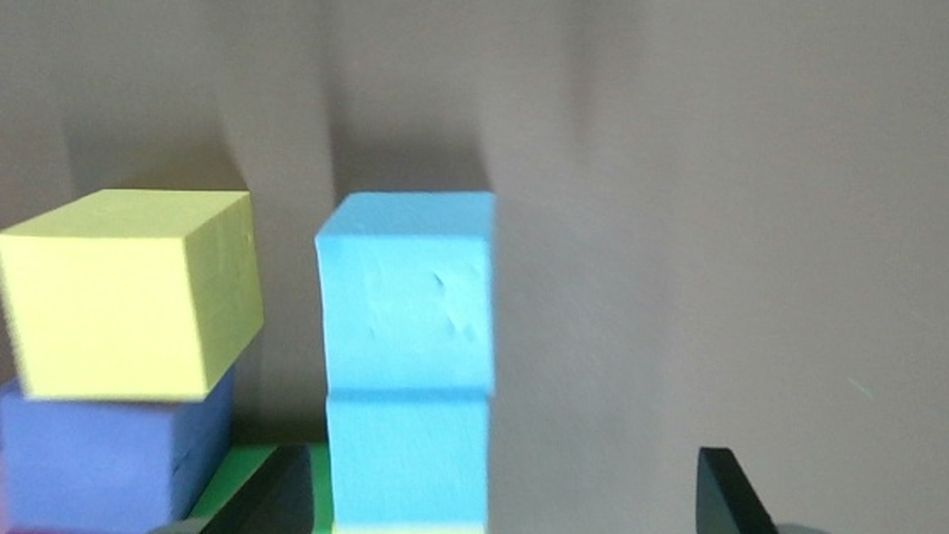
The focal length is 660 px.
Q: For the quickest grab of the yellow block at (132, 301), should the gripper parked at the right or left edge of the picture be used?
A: Left.
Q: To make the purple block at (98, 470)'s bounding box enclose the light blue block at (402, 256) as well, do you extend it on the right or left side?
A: Right.
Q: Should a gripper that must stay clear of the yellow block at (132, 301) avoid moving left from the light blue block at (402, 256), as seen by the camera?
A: Yes.
